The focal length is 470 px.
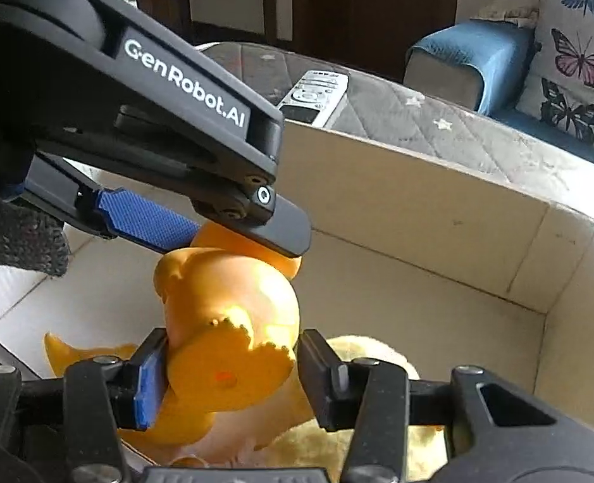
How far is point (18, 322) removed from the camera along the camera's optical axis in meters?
0.219

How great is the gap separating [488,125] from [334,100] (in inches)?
6.05

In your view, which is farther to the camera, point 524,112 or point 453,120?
point 524,112

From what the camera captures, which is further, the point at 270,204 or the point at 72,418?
the point at 270,204

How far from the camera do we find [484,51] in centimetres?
106.5

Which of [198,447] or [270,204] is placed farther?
[198,447]

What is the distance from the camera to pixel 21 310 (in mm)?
224

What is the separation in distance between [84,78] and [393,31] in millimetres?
2269

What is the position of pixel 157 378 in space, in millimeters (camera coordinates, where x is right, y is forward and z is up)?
(-33, 107, -33)

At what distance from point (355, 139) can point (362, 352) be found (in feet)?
0.403

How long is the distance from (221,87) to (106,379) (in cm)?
6.8

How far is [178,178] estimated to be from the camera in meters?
0.123

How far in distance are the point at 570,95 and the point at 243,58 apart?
43.73 inches

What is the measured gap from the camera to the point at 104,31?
7.8cm

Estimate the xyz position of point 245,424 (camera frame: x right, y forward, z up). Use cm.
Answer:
(-1.9, 18.0, -7.4)

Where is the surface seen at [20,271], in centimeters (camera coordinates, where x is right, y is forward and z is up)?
(-15.1, 22.7, -1.8)

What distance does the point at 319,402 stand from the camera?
101mm

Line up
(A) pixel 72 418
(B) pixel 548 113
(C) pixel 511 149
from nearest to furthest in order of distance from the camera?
(A) pixel 72 418 < (C) pixel 511 149 < (B) pixel 548 113

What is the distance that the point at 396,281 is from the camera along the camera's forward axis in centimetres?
25.2

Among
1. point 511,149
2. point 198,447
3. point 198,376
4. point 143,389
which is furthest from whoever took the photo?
point 511,149

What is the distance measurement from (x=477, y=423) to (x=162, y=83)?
8.6 centimetres

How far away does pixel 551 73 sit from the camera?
121.2 cm

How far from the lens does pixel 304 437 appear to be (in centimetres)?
13.1
